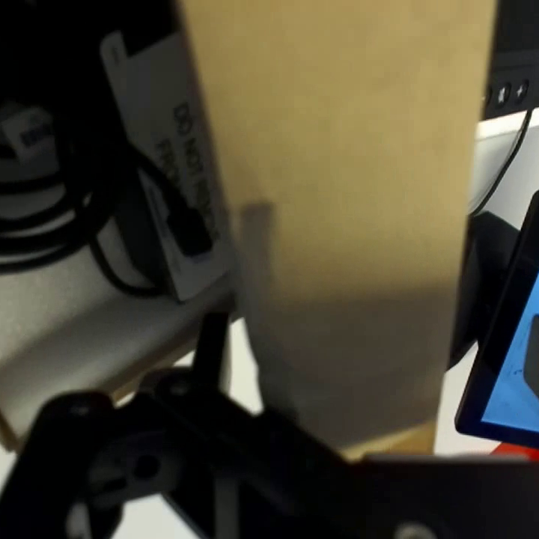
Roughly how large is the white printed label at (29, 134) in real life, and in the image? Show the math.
True span ≈ 1.5 cm
Endpoints: (10, 145), (51, 123)
Span in the image = √((51 - 10)² + (145 - 123)²) = 47 px
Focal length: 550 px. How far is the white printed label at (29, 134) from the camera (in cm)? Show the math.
Depth = focal length · true span / span in the image = 550 · 1.5 / 47 = 17.6 cm
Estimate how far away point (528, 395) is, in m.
0.478
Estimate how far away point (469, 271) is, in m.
0.463
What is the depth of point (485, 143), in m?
0.444
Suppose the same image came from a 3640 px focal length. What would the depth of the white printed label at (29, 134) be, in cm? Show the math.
Depth = focal length · true span / span in the image = 3640 · 1.5 / 47 = 116.2 cm
